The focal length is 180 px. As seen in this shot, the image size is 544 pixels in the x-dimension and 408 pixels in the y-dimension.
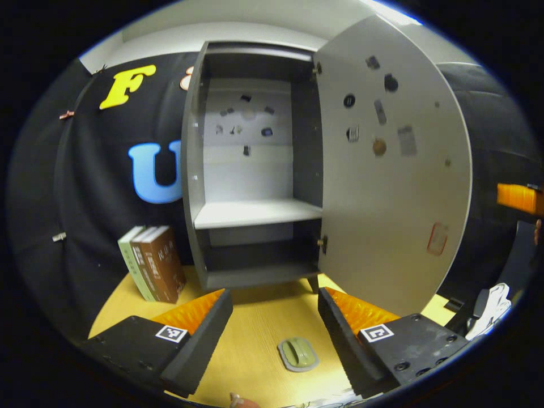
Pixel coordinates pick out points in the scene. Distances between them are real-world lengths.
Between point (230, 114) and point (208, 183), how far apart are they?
337mm

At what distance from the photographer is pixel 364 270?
328mm

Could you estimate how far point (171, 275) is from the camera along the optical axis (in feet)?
1.68

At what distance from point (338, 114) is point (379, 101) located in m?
0.14

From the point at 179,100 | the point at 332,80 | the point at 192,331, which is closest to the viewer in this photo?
the point at 192,331

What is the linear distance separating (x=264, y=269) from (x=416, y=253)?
0.41m

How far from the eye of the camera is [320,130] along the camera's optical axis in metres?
0.48

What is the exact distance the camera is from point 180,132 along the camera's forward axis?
722mm

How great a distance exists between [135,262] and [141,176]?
46.7 cm

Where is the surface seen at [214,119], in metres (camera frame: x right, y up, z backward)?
(-0.236, 0.393, -0.641)

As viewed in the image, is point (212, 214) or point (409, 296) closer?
point (409, 296)

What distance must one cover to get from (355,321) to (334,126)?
0.45 meters

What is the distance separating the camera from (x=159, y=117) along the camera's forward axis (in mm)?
664

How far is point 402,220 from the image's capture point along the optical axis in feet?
0.78

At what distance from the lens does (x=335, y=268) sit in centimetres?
44.0

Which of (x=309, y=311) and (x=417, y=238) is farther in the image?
(x=309, y=311)

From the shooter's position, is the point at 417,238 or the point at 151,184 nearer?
the point at 417,238

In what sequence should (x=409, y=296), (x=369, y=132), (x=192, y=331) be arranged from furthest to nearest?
(x=369, y=132), (x=409, y=296), (x=192, y=331)

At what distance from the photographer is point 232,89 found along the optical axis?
0.62 m

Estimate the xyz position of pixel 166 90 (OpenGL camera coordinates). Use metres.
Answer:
(-0.547, 0.668, -0.644)

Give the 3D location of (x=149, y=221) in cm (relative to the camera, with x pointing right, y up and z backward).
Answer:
(-59.0, -9.6, -72.5)

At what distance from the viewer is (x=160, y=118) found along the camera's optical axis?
26.21 inches

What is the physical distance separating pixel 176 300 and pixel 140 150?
2.455 feet
